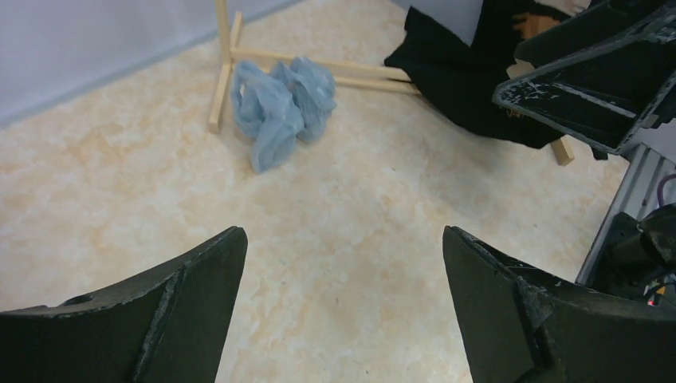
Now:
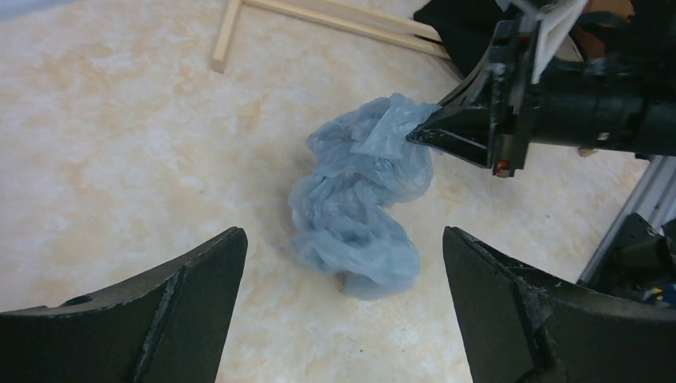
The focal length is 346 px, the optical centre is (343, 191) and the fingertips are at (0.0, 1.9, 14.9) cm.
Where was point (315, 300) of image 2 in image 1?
[318, 328]
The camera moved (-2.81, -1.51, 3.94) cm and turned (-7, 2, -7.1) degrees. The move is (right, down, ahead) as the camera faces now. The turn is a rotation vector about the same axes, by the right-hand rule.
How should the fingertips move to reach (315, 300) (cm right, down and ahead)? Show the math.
Match in image 1: (318, 328)
Lens distortion: small
Without the rotation = (318, 328) rotated by (7, -2, 7.1) degrees = (293, 277)
Parallax in y = 277 - 300 = -23 px
Pixels from centre = 277 - 191 = 86 px
Depth = (focal length · move down - pixels from centre · move ahead) / parallax = (346 · (-1.51) - 86 · 3.94) / (-23) = (-522.46 - 338.84) / (-23) = -861.3 / (-23) = 37.4 cm
Right of the camera = (x - centre x) · depth / focal length = (315 - 343) · 37.4 / 346 = -3.0 cm
Down from the camera = (y - centre y) · depth / focal length = (300 - 191) · 37.4 / 346 = 11.8 cm
Offset = (right, down, depth) - fingertips = (-3.0, 11.8, 37.4) - (0.0, 1.9, 14.9) = (-3.0, 9.9, 22.5) cm
Between the fingers? no
